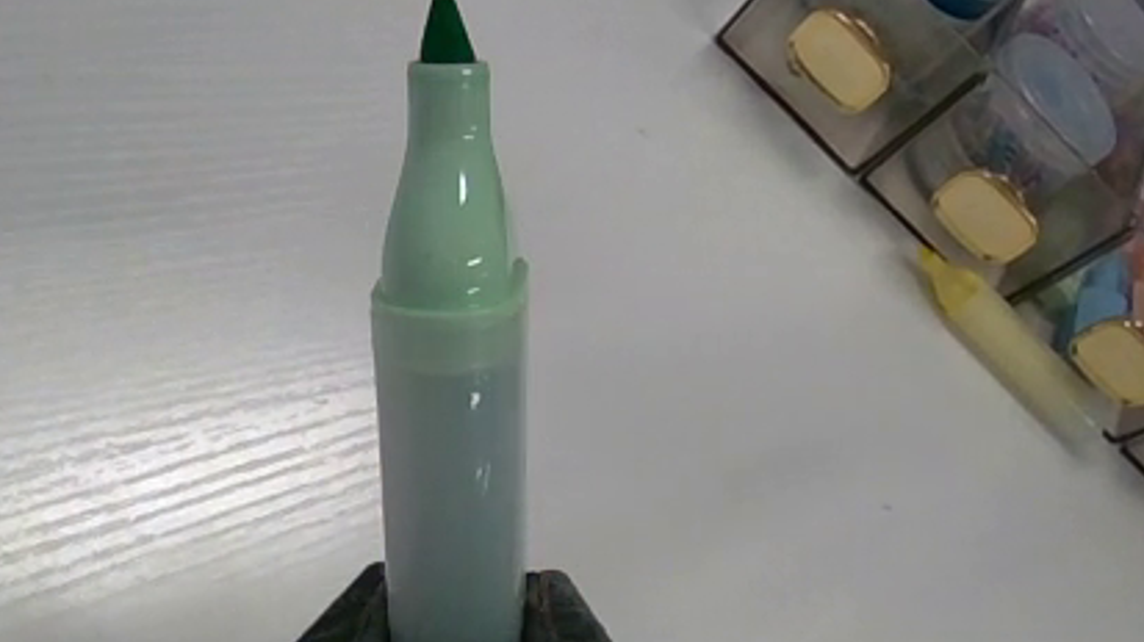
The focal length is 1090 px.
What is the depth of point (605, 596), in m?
0.292
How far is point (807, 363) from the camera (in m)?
0.370
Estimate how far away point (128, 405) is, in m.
0.248
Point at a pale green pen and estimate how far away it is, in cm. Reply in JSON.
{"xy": [450, 300], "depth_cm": 9.2}
